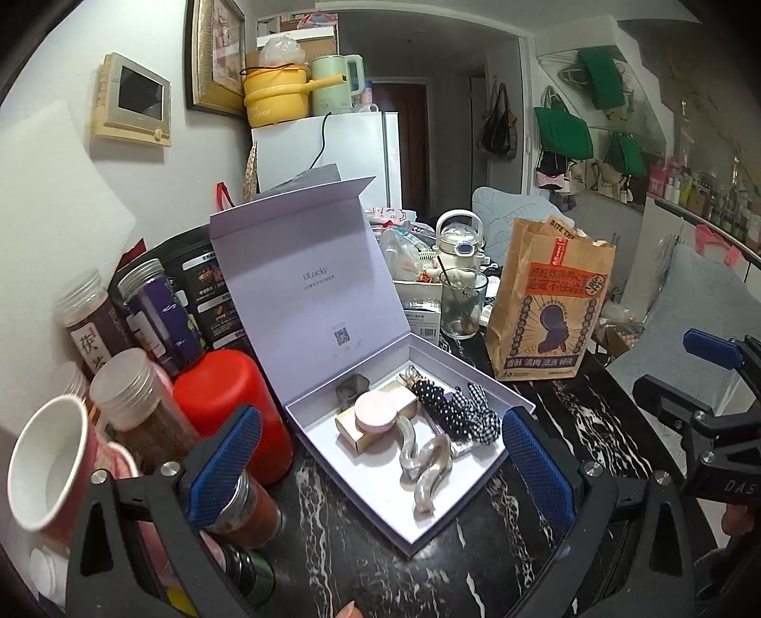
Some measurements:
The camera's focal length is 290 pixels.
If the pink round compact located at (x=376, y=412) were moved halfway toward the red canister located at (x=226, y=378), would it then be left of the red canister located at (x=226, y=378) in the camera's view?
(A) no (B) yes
A

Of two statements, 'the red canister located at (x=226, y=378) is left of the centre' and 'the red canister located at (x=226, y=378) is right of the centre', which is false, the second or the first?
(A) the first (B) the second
B

